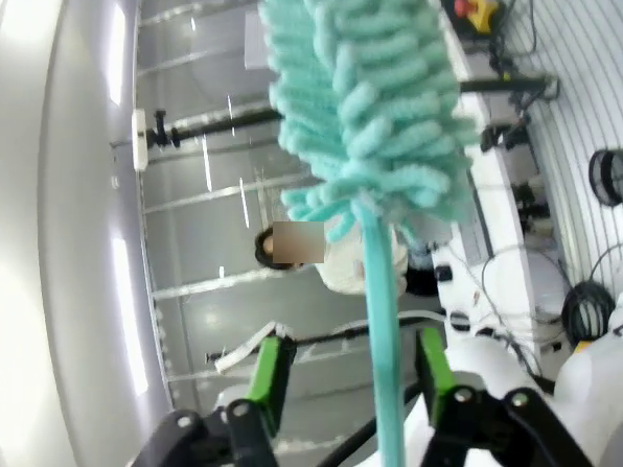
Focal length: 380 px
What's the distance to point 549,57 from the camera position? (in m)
Approx. 0.54 meters.
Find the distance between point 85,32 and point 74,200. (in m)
Approx. 1.29 meters.
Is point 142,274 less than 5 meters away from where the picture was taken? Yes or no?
Yes.
